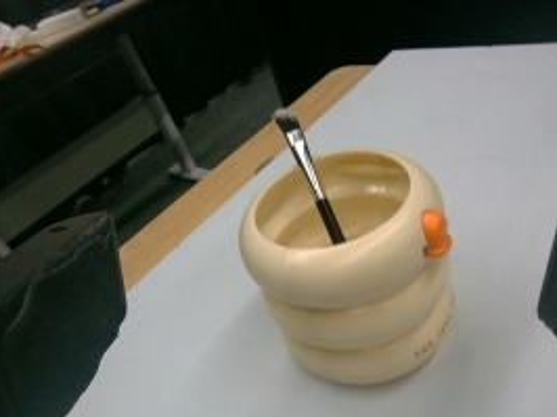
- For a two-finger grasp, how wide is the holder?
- 98 mm
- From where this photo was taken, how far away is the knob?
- 198 mm
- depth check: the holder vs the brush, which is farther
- the brush
